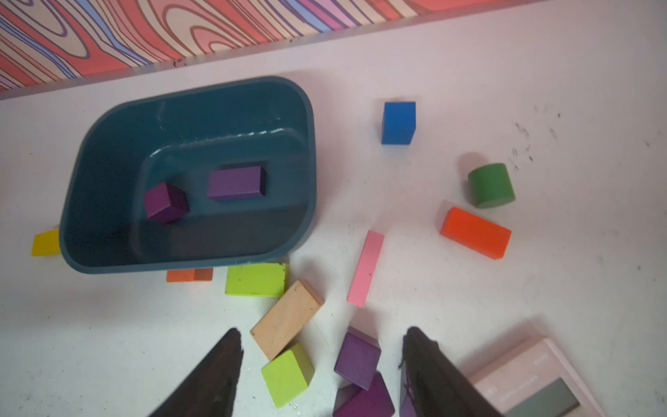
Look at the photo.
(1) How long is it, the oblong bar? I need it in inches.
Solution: 2.5 inches
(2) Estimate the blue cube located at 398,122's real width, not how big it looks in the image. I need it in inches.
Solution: 1.3 inches
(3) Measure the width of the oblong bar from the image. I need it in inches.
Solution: 1.3 inches
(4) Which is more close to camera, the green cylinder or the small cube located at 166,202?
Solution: the green cylinder
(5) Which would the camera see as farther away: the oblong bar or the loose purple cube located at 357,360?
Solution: the oblong bar
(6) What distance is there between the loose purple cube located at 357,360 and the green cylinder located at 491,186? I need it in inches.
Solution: 7.0 inches
